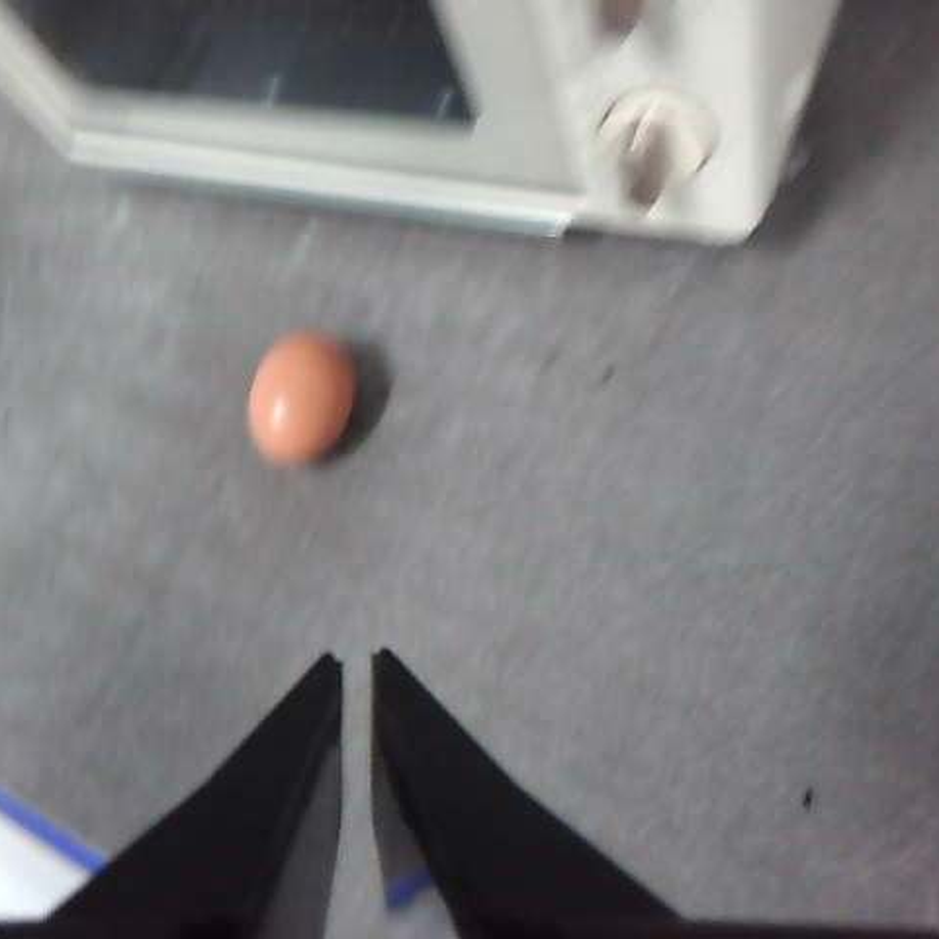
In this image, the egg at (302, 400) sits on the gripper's left.
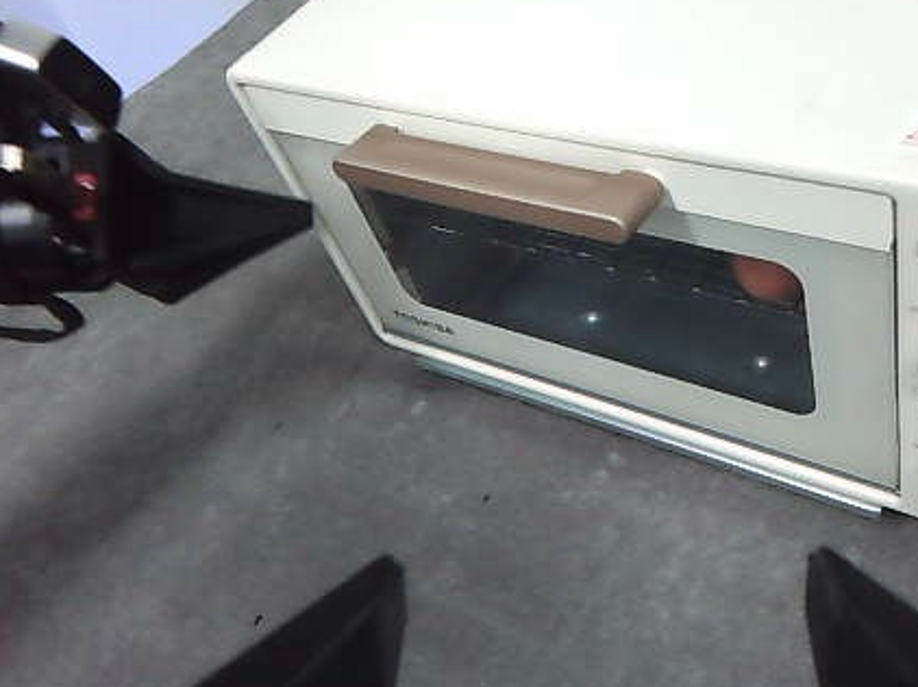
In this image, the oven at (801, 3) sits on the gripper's right.
